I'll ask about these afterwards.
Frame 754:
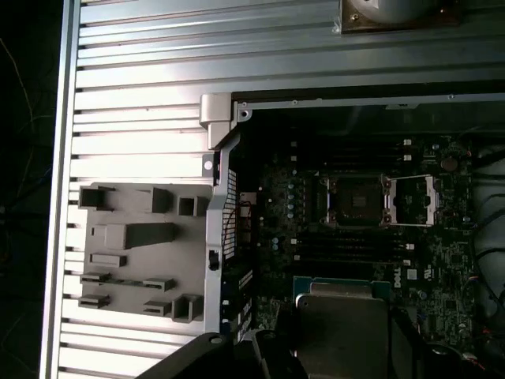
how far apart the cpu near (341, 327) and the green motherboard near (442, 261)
Approximately 12.5 inches.
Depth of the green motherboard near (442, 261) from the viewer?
Approximately 14.7 inches.
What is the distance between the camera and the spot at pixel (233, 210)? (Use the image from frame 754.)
Approximately 14.2 inches.
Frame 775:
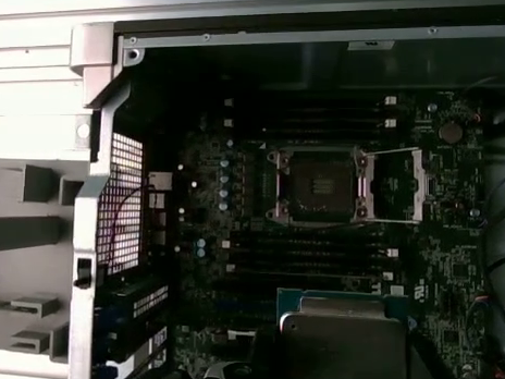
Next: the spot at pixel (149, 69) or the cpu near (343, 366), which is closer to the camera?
The cpu near (343, 366).
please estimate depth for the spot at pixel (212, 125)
Approximately 15.4 inches.
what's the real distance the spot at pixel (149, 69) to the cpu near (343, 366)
Approximately 8.9 inches.
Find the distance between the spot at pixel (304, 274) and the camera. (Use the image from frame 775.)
Approximately 14.7 inches.
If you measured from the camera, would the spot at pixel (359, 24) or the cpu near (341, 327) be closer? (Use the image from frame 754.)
The cpu near (341, 327).
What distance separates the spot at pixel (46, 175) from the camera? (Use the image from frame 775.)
Approximately 15.7 inches.
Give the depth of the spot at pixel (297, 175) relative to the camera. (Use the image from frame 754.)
Approximately 16.1 inches.
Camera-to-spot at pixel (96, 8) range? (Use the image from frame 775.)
Approximately 16.3 inches.
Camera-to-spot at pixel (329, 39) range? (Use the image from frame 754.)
Approximately 17.0 inches.
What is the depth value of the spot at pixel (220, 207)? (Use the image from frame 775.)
Approximately 15.0 inches.
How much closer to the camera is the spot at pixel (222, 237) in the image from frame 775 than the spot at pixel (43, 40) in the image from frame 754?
49.7 inches.
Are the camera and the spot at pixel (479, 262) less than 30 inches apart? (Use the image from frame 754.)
Yes.
